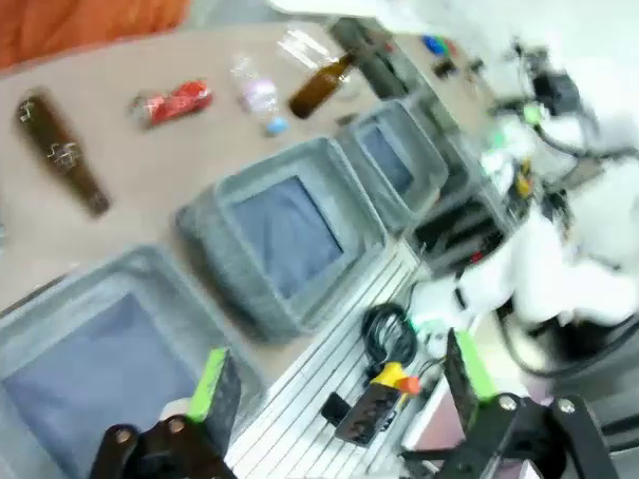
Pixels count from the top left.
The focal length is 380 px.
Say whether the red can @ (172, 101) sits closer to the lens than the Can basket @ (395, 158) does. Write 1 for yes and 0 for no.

1

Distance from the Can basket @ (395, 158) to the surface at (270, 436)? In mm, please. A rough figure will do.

Approx. 689 mm.

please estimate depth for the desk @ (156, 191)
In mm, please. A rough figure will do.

Approx. 490 mm.

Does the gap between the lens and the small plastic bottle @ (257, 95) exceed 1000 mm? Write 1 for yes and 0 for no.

0

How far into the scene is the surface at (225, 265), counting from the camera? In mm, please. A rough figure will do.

Approx. 444 mm.

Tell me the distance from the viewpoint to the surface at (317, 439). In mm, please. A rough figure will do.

Approx. 664 mm.

